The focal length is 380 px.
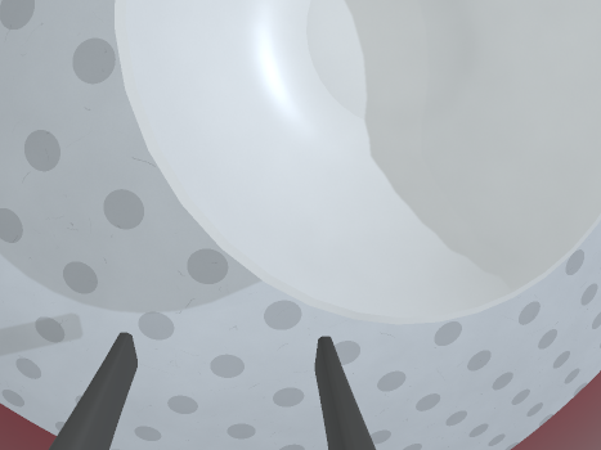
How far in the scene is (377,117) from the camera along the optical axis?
158mm

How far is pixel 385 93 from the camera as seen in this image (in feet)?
0.50

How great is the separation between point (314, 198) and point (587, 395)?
230.3 centimetres

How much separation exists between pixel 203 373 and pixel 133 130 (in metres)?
0.15

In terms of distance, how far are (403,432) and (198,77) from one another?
290 millimetres

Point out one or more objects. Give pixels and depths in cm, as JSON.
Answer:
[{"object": "bowl", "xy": [388, 97], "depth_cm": 15.4}]

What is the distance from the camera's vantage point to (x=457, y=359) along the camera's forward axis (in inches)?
9.35

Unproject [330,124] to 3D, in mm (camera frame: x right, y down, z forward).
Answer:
(13, -42, 154)

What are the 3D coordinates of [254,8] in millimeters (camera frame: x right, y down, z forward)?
(-15, -81, 124)

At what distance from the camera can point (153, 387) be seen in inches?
8.28

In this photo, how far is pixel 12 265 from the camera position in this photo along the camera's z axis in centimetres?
16.3

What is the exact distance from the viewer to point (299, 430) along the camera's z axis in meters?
0.24

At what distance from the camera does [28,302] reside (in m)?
0.17

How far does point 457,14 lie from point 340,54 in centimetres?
6.0

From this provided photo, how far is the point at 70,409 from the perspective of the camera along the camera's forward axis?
0.700 feet
